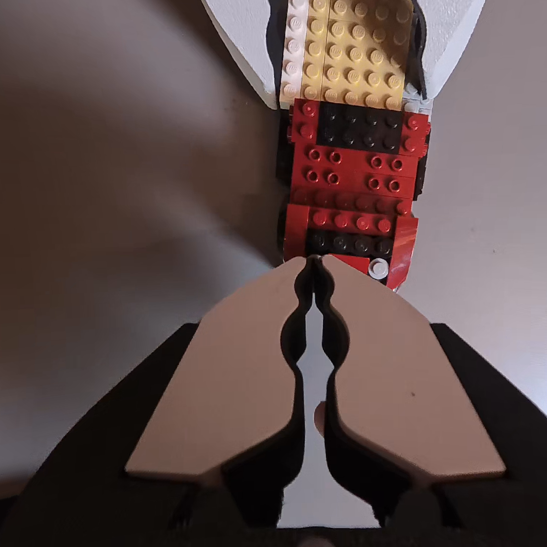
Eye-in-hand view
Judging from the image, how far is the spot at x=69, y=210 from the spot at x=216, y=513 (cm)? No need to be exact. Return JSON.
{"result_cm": 17}
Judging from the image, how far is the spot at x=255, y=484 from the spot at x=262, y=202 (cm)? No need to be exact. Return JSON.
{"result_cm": 13}
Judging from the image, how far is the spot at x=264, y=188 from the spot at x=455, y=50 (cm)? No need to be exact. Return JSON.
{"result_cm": 9}
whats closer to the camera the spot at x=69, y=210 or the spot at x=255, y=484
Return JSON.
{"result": "spot at x=255, y=484"}
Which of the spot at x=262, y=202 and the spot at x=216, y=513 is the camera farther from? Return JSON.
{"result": "spot at x=262, y=202"}
